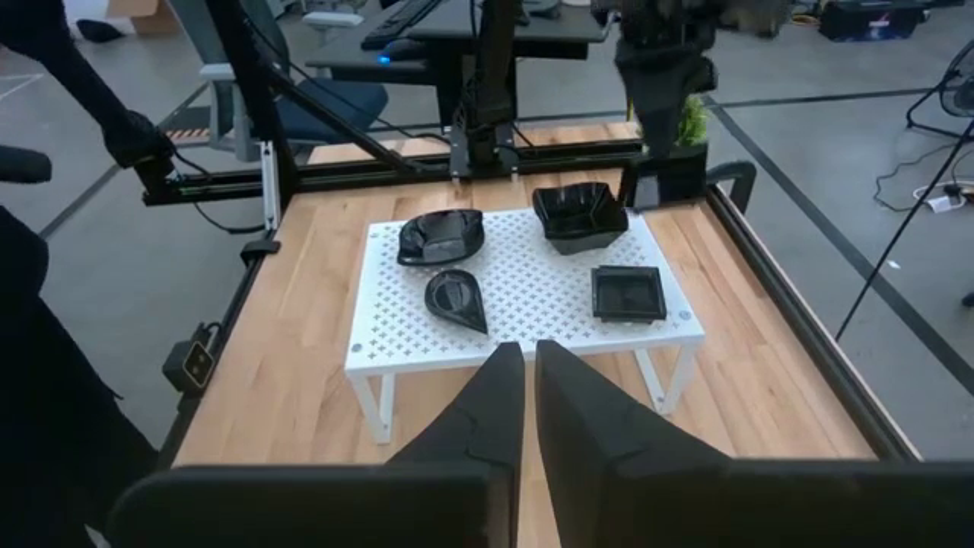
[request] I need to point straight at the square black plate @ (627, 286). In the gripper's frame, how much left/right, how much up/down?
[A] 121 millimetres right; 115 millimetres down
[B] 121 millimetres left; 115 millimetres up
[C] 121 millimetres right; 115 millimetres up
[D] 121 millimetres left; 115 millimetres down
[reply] A
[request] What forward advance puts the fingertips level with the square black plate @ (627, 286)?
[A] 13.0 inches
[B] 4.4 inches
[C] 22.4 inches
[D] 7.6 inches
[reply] A
